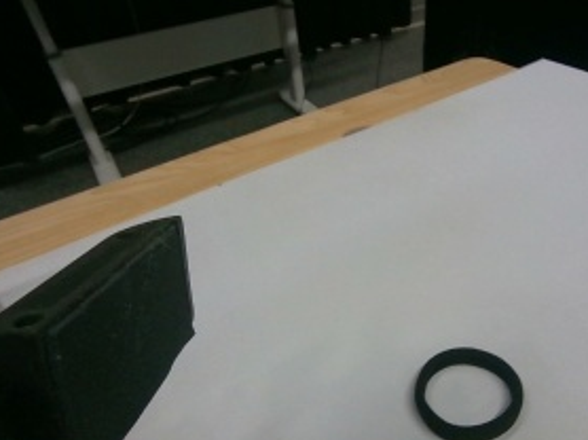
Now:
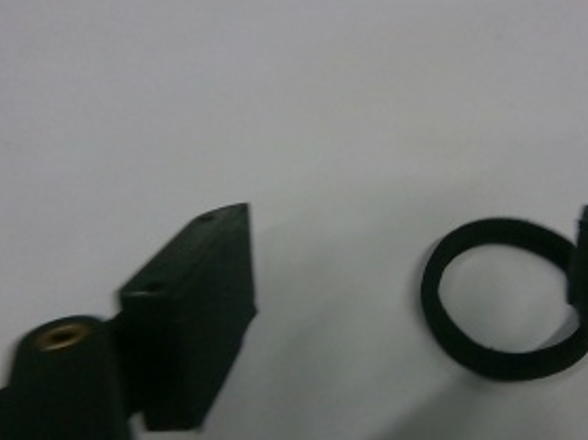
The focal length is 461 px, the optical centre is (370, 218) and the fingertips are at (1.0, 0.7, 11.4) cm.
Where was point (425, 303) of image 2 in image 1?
[418, 404]
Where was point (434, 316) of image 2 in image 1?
[424, 410]
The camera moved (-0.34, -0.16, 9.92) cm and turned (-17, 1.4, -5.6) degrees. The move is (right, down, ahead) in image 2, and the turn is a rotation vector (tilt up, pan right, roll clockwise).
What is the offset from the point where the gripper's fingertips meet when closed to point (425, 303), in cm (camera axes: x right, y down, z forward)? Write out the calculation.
Match in image 1: (418, 404)
Lens distortion: small
Corrected for the turn = (418, 404) rotated by (17, -1.4, 5.6) degrees = (393, 261)
Shift in y = 261 - 303 = -42 px
Pixels from centre = 261 - 218 = 43 px
Depth = (focal length * move down - pixels from centre * move ahead) / shift = (461 * (-0.16) - 43 * 9.92) / (-42) = (-73.76 - 426.56) / (-42) = -500.32 / (-42) = 11.9 cm
Right of the camera = (x - centre x) * depth / focal length = (425 - 370) * 11.9 / 461 = 1.4 cm
Down from the camera = (y - centre y) * depth / focal length = (303 - 218) * 11.9 / 461 = 2.2 cm
Offset = (right, down, depth) - fingertips = (1.4, 2.2, 11.9) - (1.0, 0.7, 11.4) = (0.4, 1.5, 0.5) cm
Between the fingers? maybe
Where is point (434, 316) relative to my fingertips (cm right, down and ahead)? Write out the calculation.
Match in image 1: (424, 410)
Lens distortion: small
Corrected for the turn = (424, 410) rotated by (17, -1.4, 5.6) degrees = (398, 267)
Shift in y = 267 - 316 = -49 px
Pixels from centre = 267 - 218 = 49 px
Depth = (focal length * move down - pixels from centre * move ahead) / shift = (461 * (-0.16) - 49 * 9.92) / (-49) = (-73.76 - 486.08) / (-49) = -559.84 / (-49) = 11.4 cm
Right of the camera = (x - centre x) * depth / focal length = (434 - 370) * 11.4 / 461 = 1.6 cm
Down from the camera = (y - centre y) * depth / focal length = (316 - 218) * 11.4 / 461 = 2.4 cm
Offset = (right, down, depth) - fingertips = (1.6, 2.4, 11.4) - (1.0, 0.7, 11.4) = (0.6, 1.7, 0.0) cm
Between the fingers? maybe
